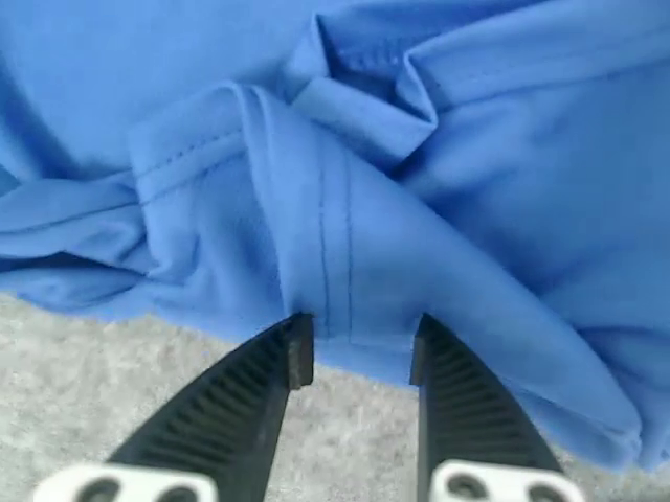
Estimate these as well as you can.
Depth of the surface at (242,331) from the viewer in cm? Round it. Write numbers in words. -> Thirteen centimetres.
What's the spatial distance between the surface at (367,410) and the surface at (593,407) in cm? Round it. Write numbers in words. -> Seven centimetres.
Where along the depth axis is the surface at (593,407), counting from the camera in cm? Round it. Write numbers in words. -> Thirteen centimetres.
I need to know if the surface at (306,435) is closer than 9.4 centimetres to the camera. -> Nope.
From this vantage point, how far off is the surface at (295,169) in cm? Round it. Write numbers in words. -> Eleven centimetres.
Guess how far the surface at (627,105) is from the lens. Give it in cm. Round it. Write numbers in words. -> Twelve centimetres.
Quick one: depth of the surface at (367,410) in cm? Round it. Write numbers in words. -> Sixteen centimetres.
